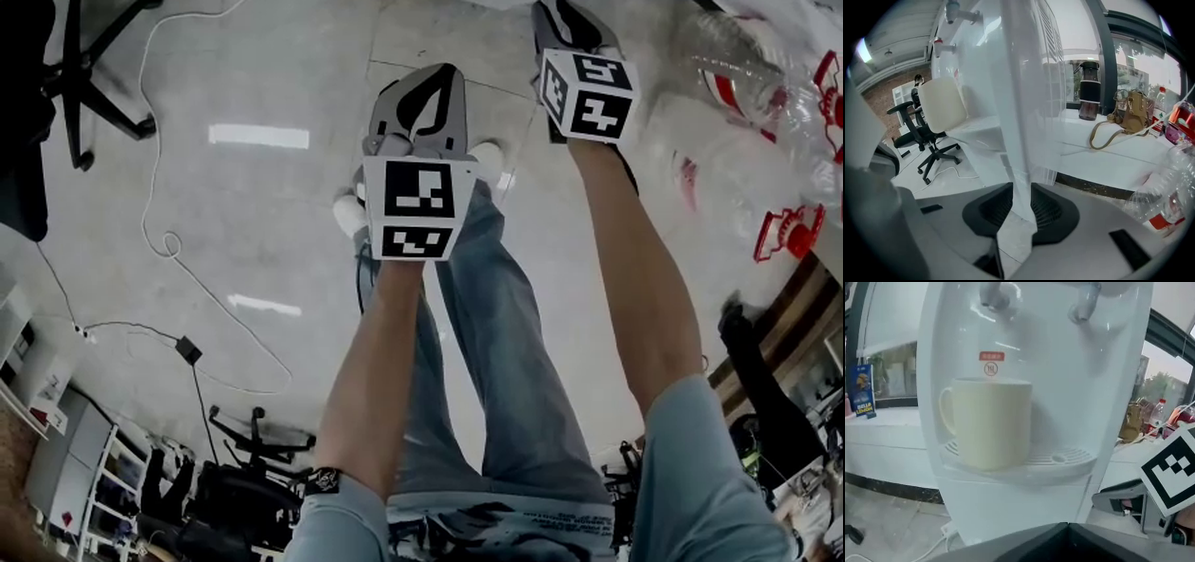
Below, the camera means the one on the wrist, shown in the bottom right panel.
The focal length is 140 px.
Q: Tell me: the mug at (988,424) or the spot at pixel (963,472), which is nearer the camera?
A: the mug at (988,424)
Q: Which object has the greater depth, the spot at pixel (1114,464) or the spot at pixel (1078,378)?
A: the spot at pixel (1114,464)
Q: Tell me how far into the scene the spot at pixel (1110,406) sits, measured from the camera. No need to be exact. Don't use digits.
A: eighteen centimetres
